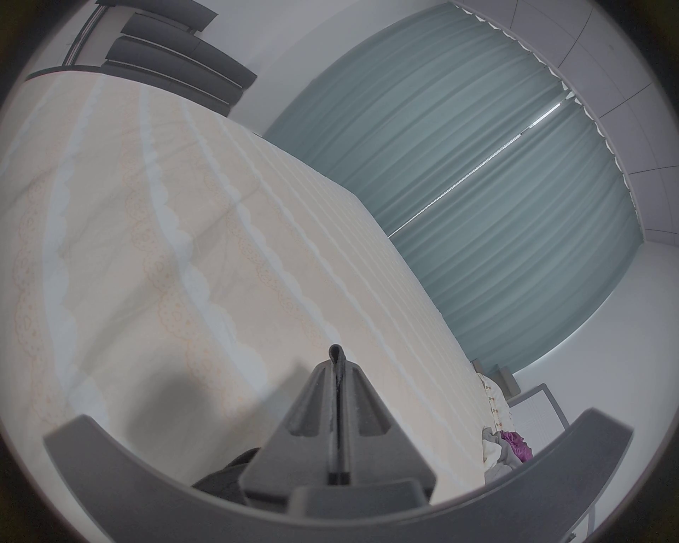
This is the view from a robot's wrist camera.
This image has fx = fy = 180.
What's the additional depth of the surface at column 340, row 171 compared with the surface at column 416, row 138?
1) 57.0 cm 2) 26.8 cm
2)
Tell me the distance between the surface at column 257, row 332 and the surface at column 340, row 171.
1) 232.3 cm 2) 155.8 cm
2)
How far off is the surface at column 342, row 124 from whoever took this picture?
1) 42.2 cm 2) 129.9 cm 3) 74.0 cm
2)
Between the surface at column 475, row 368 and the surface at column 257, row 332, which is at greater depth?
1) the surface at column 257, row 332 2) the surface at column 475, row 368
2)
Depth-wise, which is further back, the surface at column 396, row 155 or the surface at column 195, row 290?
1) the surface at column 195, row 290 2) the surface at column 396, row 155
2)
